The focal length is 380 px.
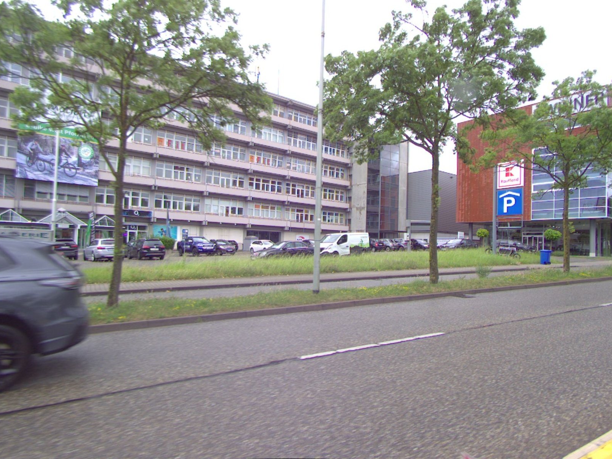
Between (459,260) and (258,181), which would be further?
(258,181)

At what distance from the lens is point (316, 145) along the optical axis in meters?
10.6

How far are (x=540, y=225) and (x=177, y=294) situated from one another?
51706mm

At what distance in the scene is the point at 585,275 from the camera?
663 inches

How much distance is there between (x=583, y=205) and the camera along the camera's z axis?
4272cm

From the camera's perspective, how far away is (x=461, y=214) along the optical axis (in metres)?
53.2

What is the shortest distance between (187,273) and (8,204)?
126 feet

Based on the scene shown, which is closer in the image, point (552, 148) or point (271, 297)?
point (271, 297)

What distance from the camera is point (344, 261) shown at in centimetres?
2124

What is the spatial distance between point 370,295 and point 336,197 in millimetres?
64650

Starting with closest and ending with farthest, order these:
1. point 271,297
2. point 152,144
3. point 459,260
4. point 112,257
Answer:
point 112,257 → point 271,297 → point 459,260 → point 152,144

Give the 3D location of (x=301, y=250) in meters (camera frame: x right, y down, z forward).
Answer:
(-0.28, 1.14, 21.14)

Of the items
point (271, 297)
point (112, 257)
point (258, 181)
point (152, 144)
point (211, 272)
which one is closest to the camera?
point (112, 257)

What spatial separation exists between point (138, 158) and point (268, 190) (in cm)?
2063

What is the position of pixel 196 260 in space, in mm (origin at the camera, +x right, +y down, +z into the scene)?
(-4956, 1355, 16908)

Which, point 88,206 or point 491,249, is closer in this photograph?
point 491,249

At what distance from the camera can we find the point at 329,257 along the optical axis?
21.6m

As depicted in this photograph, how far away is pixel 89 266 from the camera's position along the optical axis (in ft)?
14.4

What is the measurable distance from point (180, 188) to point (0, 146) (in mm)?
21870

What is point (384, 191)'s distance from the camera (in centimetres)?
7517

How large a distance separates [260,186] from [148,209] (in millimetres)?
18696

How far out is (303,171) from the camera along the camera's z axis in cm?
6769

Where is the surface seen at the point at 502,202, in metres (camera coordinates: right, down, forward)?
(15.73, -2.06, 30.78)
